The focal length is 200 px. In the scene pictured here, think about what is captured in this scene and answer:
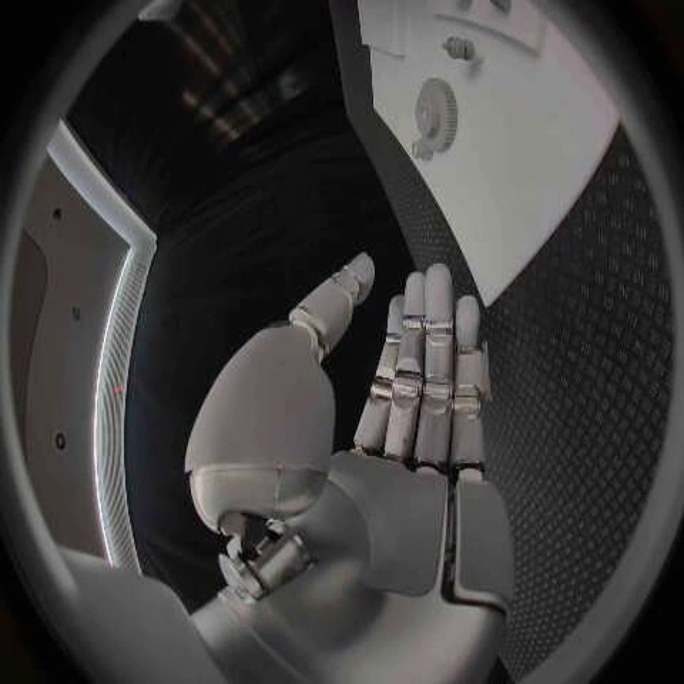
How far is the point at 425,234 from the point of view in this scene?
0.266 metres

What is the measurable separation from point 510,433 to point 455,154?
0.230 meters

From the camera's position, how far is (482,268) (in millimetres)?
158

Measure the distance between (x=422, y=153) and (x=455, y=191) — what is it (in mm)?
53

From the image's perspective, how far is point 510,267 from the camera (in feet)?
0.393

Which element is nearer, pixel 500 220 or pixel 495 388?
pixel 500 220

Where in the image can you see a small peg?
(456, 49)

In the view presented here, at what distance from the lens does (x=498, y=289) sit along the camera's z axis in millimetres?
142

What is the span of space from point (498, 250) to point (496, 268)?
0.014 meters

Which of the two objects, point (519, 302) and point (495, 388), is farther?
point (495, 388)

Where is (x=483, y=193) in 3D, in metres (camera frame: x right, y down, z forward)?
(0.120, -0.103, 0.123)

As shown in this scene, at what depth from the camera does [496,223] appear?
0.121 metres

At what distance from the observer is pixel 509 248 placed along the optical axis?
0.115 m

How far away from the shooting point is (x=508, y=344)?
0.466ft

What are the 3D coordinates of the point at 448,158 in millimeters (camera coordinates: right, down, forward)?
(108, -153, 152)

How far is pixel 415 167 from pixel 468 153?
127mm

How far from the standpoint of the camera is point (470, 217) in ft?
0.499
